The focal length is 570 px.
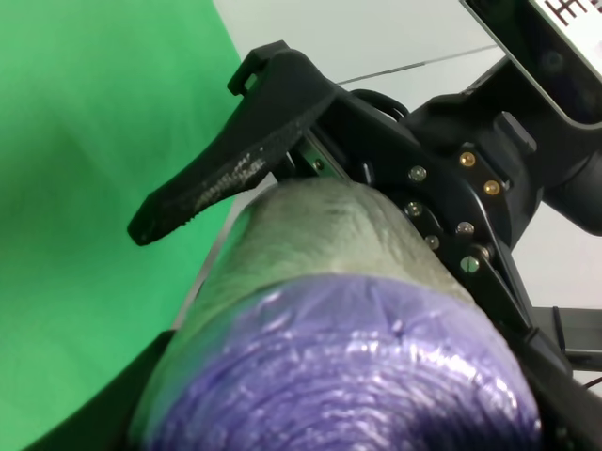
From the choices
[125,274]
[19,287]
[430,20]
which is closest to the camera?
[19,287]

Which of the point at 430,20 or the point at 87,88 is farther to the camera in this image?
the point at 430,20

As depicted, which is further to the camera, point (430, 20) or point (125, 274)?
point (430, 20)

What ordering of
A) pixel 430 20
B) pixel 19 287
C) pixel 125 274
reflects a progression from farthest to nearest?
pixel 430 20 > pixel 125 274 > pixel 19 287

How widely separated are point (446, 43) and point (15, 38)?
0.57 meters

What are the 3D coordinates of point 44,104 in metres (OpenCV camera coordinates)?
(-0.185, -0.085, 0.418)

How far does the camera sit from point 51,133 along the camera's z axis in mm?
421

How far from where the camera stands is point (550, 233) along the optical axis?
0.88 metres

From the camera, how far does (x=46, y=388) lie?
1.287 ft

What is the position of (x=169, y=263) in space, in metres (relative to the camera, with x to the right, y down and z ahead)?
(-0.121, 0.038, 0.531)

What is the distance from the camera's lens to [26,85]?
40.6 cm

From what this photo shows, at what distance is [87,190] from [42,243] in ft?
0.20

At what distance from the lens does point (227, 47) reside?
68.0cm

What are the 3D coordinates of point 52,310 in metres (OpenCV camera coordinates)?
(-0.173, 0.062, 0.404)

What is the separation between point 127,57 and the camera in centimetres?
50.9

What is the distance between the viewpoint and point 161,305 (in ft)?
1.68

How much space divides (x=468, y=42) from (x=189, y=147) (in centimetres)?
43.6

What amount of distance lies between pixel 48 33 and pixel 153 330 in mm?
252

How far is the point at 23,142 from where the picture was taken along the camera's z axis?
397 mm

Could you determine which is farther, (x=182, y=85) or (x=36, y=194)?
(x=182, y=85)

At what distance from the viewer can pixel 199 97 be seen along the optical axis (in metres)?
0.61

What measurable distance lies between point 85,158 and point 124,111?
0.07m

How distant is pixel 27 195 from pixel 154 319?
0.16 meters
